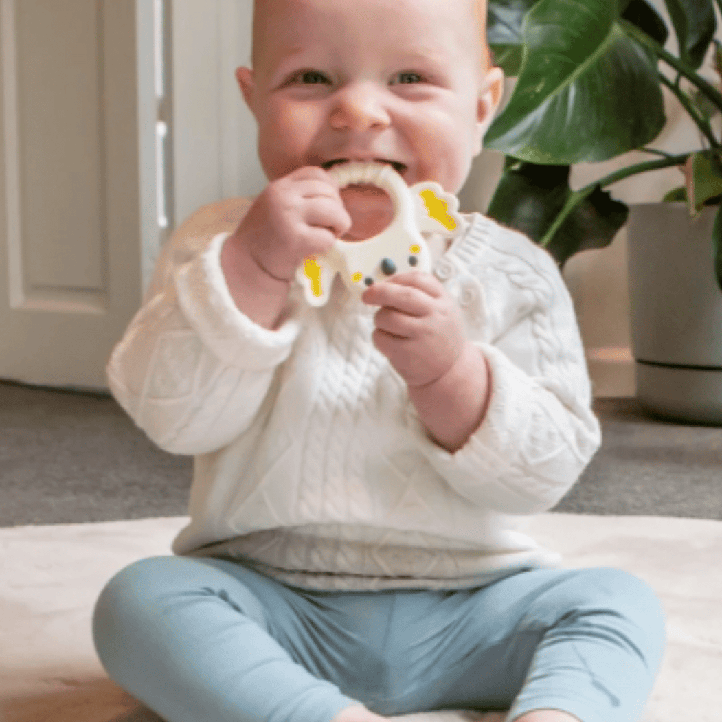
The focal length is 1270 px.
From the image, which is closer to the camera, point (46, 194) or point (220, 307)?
point (220, 307)

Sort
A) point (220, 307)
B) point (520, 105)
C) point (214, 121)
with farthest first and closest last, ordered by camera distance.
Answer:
point (214, 121), point (520, 105), point (220, 307)

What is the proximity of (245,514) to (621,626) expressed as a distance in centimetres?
25

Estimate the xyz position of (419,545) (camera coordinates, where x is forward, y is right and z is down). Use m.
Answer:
(0.86, 0.04, 0.13)

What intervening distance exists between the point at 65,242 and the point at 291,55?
1905 millimetres

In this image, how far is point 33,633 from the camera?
1037 mm

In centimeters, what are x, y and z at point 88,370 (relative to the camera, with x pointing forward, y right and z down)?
(261, -56, 2)

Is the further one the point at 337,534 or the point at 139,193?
the point at 139,193

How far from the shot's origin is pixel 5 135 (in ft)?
8.76

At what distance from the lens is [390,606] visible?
0.85 metres

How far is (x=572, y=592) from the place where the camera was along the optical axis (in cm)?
83

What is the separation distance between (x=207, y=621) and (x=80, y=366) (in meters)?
1.93

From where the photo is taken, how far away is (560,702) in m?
0.72

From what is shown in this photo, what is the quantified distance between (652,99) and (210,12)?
0.95 meters

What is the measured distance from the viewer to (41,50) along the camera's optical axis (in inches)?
103

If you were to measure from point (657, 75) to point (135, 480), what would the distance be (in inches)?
38.5

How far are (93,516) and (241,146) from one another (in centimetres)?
112

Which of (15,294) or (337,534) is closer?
(337,534)

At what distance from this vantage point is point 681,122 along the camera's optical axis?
254 cm

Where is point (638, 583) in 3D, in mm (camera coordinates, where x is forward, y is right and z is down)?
(851, 187, 150)

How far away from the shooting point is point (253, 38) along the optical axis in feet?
2.76

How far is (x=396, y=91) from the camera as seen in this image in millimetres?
801

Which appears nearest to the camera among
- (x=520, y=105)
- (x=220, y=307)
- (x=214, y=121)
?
(x=220, y=307)
